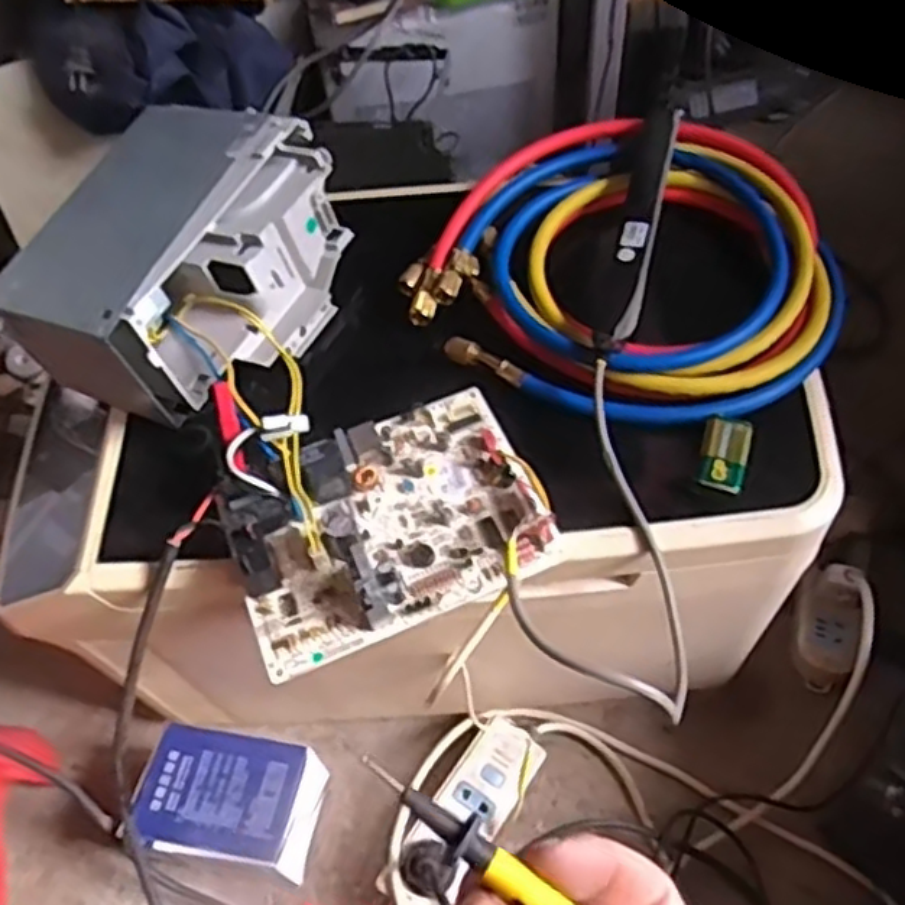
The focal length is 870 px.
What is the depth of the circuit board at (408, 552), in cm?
46.9
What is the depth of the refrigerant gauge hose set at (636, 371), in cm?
55.0
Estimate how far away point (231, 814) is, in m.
0.618
